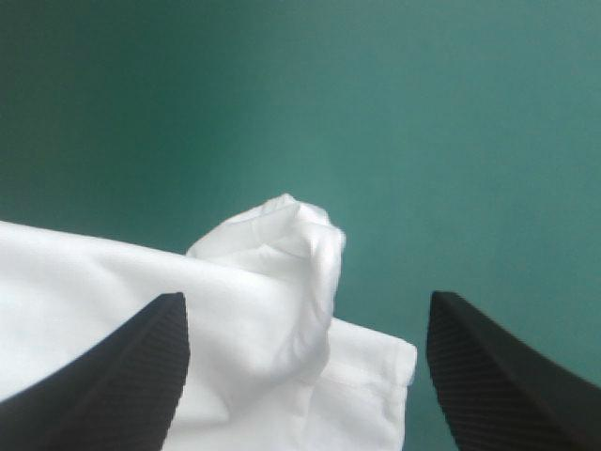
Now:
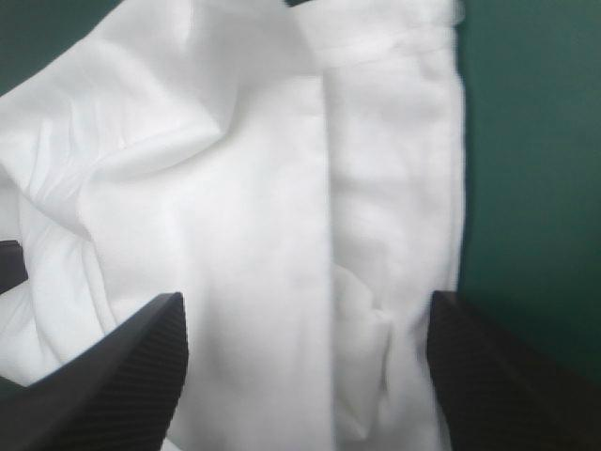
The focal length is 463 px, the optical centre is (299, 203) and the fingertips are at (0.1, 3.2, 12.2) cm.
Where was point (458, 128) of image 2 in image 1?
out of view
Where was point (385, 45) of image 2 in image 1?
[362, 380]
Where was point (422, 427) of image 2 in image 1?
out of view
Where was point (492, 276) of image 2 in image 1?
out of view
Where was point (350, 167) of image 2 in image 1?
out of view
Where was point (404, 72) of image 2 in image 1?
[370, 405]
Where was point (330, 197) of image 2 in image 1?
out of view
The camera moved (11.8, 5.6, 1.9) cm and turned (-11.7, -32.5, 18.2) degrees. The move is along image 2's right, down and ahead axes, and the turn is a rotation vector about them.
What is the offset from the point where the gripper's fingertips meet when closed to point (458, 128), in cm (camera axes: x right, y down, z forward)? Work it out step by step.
In image 1: out of view, so can't triangulate
Estimated depth ≈ 12.5 cm
Right of the camera = (x - centre x) · depth / focal length = (458 - 299) · 12.5 / 463 = 4.3 cm
Down from the camera = (y - centre y) · depth / focal length = (128 - 203) · 12.5 / 463 = -2.0 cm
Offset = (right, down, depth) - fingertips = (4.3, -2.0, 12.5) - (0.1, 3.2, 12.2) = (4.2, -5.2, 0.3) cm
Would closing now pinch that exact spot? no
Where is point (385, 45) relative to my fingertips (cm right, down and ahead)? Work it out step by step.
In image 1: (362, 380)
Lens distortion: small
With the camera's turn undone = (362, 380) rotated by (11.7, 32.5, -18.2) degrees = (731, 231)
Parallax in x = 731 - 385 = 346 px
Pixels from centre = 731 - 299 = 432 px
Depth = (focal length · move right - pixels from centre · move ahead) / parallax = (463 · 11.8 - 432 · 1.9) / 346 = (5463.4 - 820.8) / 346 = 4642.6 / 346 = 13.4 cm
Right of the camera = (x - centre x) · depth / focal length = (385 - 299) · 13.4 / 463 = 2.5 cm
Down from the camera = (y - centre y) · depth / focal length = (45 - 203) · 13.4 / 463 = -4.6 cm
Offset = (right, down, depth) - fingertips = (2.5, -4.6, 13.4) - (0.1, 3.2, 12.2) = (2.4, -7.8, 1.2) cm
Would closing now pinch that exact spot? no
